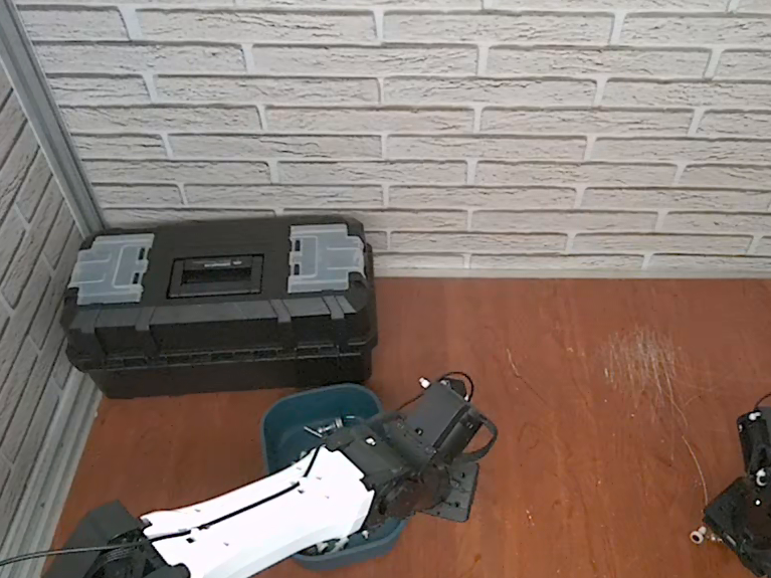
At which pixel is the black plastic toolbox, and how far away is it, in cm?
(208, 305), 94.8 cm
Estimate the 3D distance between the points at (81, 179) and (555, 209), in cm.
73.3
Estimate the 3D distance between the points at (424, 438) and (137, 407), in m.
0.582
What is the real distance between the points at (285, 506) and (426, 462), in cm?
16.1
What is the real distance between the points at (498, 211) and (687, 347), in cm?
36.6
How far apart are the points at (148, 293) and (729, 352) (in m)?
0.859
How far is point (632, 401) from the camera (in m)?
1.076
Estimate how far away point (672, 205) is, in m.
1.163
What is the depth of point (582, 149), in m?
1.092
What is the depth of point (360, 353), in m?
1.001
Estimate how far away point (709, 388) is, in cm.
109.4
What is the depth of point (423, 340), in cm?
114.3
